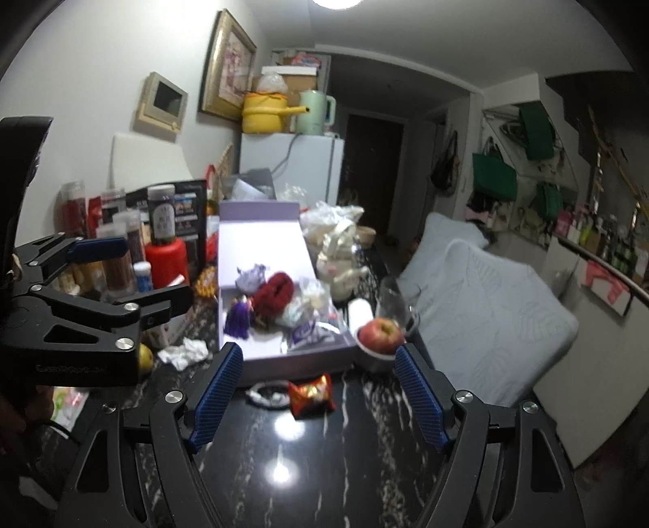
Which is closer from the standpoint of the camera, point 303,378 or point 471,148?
point 303,378

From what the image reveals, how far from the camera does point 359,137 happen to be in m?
3.458

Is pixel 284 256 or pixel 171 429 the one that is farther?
pixel 284 256

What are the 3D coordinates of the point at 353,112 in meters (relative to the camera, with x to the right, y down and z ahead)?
(0.537, -2.577, 3.288)

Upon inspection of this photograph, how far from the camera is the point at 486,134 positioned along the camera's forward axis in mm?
1498

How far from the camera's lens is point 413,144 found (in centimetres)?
322.4

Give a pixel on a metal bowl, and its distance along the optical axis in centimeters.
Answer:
[377,362], 38.6 centimeters

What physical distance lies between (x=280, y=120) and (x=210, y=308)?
3.213 ft

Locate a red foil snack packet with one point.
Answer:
[312,394]

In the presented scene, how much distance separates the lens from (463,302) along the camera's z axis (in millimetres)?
561

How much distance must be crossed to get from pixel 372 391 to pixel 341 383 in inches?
2.14

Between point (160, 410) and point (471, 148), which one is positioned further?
point (471, 148)

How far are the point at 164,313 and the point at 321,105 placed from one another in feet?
4.190

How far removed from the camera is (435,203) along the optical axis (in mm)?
2368

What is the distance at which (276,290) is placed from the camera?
488mm

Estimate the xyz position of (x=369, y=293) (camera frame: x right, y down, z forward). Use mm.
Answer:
(139, 44, 685)

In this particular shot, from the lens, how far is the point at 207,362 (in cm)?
38.5

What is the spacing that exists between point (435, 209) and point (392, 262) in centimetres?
95.2

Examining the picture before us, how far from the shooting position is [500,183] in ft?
4.861
